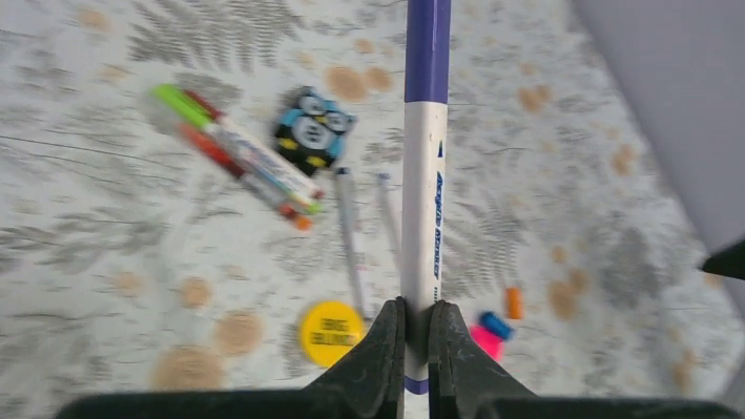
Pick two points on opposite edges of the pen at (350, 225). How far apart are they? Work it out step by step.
Physical size: about 12.9 cm
Edges: (340, 167), (366, 318)
Apparent size = sqrt((366 - 340)^2 + (318 - 167)^2) = 153 px
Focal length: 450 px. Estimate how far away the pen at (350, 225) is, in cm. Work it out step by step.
Distance from the camera = focal length * physical size / apparent size = 450 * 12.9 / 153 = 37.9 cm
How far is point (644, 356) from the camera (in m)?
0.546
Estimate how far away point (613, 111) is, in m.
0.704
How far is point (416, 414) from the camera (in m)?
0.356
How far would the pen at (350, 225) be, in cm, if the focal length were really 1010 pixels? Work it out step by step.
Distance from the camera = focal length * physical size / apparent size = 1010 * 12.9 / 153 = 85.2 cm
